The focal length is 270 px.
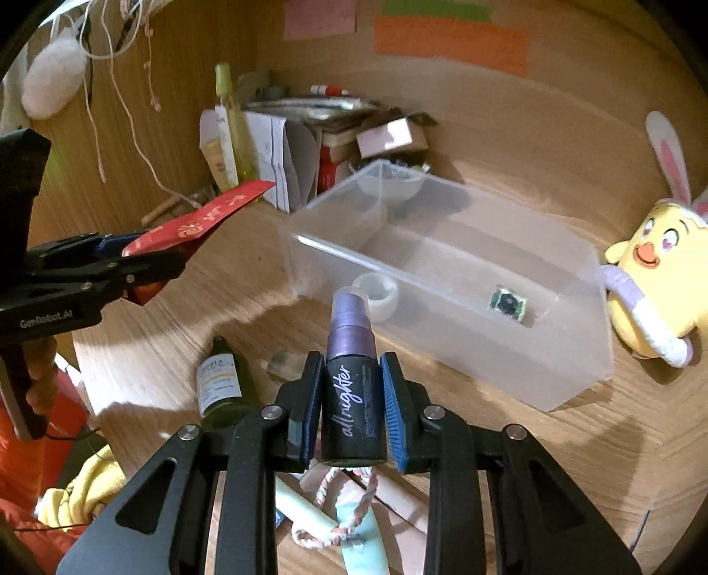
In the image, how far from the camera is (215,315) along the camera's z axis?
241 millimetres

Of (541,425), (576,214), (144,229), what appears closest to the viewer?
(541,425)

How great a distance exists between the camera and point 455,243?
299mm

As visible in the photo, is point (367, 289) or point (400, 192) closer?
point (367, 289)

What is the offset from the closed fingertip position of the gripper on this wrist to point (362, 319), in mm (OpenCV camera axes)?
(5, -24, 4)

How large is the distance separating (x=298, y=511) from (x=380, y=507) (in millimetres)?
47

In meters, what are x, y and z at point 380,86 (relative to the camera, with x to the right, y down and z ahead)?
(0.046, -0.302, 0.313)

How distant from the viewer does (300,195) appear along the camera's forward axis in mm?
348

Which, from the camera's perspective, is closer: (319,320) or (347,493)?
(347,493)

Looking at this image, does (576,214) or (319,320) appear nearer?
(319,320)

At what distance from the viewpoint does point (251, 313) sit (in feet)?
0.797

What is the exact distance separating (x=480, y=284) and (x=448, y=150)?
7.98 inches

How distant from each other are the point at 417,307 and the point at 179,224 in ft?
0.586

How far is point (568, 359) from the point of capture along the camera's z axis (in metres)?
0.121

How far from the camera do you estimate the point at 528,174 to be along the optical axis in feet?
0.913

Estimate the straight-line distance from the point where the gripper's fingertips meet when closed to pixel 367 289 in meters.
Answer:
0.075

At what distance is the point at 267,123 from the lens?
0.894 ft

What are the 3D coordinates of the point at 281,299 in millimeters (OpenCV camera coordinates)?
(-64, 6, 253)

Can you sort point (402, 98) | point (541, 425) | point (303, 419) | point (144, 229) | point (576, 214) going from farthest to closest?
point (144, 229) → point (402, 98) → point (576, 214) → point (541, 425) → point (303, 419)

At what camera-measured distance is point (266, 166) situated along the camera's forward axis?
1.069 ft

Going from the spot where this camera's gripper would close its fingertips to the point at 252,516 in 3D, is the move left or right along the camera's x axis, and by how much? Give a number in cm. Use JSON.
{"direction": "left", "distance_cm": 2.1}

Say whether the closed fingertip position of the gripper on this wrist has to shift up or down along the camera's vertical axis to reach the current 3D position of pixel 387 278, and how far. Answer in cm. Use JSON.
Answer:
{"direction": "up", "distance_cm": 4.6}

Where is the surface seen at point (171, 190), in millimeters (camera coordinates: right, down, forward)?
(-313, -182, 384)

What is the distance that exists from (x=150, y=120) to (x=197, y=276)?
28.8 centimetres

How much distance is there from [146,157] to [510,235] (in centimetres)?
52.4

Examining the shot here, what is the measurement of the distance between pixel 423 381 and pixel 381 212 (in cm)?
20.9

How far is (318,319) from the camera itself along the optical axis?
0.778 ft
